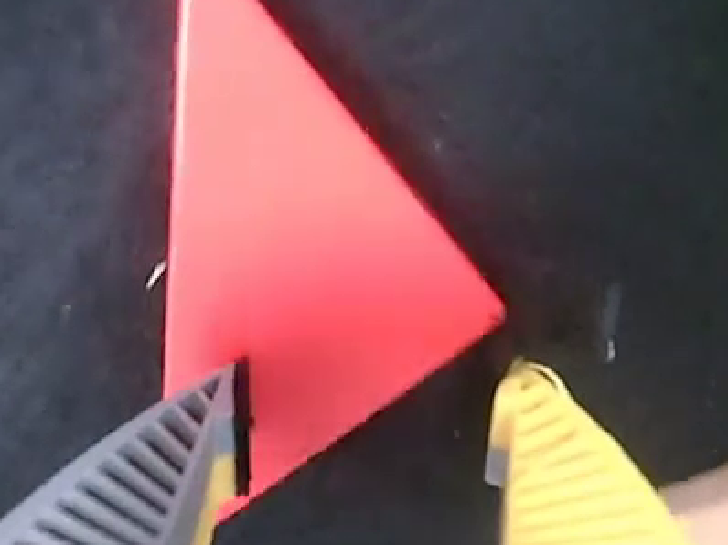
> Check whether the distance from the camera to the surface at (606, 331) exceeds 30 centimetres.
No.
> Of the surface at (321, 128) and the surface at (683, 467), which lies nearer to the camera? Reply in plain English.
Measured from the camera, the closer of the surface at (321, 128) and the surface at (683, 467) is the surface at (321, 128).
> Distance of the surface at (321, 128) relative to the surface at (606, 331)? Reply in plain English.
The surface at (321, 128) lies at a distance from the surface at (606, 331) of about 5.6 centimetres.
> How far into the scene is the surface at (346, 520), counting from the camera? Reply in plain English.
From where the picture was taken, the surface at (346, 520) is about 13.9 centimetres away.
